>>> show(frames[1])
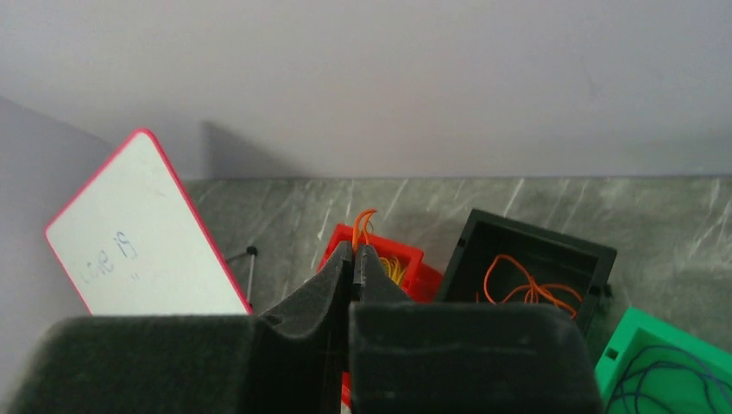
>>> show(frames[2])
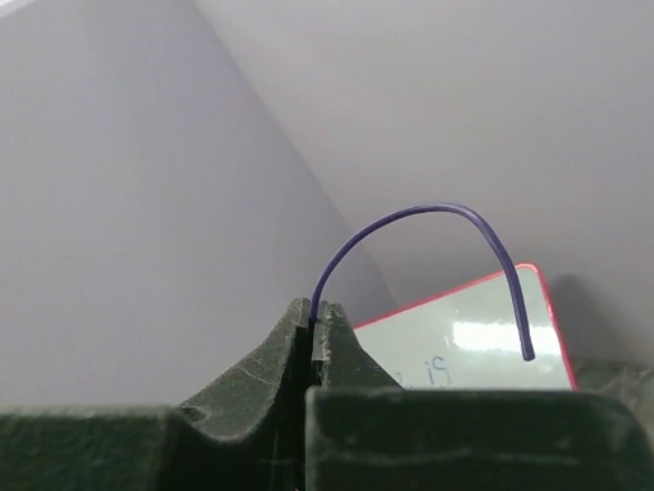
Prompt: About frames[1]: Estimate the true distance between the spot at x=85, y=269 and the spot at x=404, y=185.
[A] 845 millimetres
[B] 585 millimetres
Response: B

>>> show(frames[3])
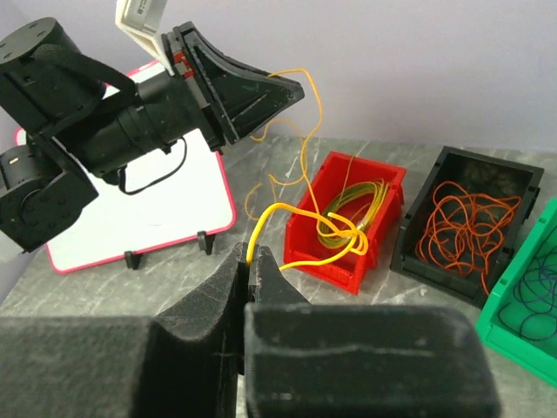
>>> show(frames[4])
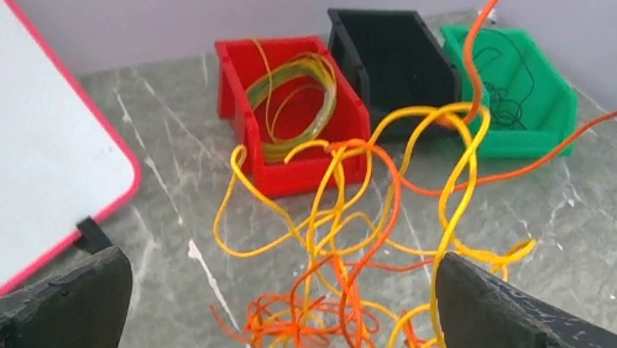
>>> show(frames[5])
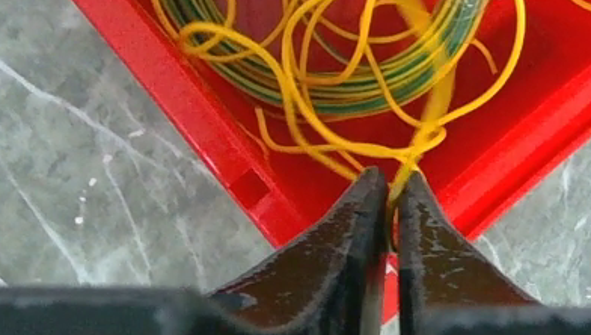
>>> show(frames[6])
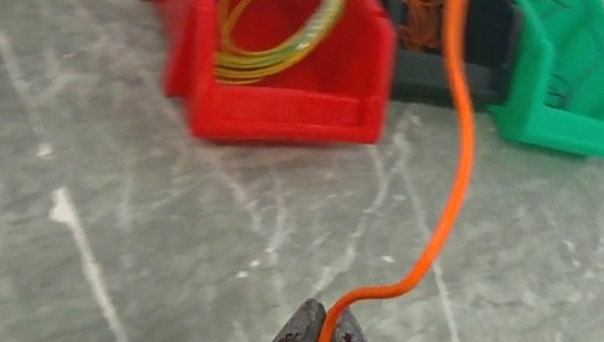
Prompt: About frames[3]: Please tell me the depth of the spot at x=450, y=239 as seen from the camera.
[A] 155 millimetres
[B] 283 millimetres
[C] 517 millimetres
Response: C

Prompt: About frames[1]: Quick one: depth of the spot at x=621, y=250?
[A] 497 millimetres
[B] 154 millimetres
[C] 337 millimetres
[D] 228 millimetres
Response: C

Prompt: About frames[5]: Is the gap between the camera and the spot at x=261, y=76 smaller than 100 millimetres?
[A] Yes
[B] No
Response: B

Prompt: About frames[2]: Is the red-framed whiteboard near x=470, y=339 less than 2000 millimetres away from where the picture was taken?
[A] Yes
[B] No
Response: A

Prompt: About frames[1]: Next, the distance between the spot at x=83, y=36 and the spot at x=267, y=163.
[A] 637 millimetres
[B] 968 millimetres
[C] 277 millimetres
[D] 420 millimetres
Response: C

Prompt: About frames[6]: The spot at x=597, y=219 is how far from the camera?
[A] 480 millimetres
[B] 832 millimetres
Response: A

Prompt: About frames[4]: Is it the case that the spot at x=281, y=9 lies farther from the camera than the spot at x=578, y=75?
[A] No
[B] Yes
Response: A

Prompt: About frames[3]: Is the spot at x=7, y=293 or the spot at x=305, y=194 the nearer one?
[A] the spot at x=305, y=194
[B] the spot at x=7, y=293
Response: A

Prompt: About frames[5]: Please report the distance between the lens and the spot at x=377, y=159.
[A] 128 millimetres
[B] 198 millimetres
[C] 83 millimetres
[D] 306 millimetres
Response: B

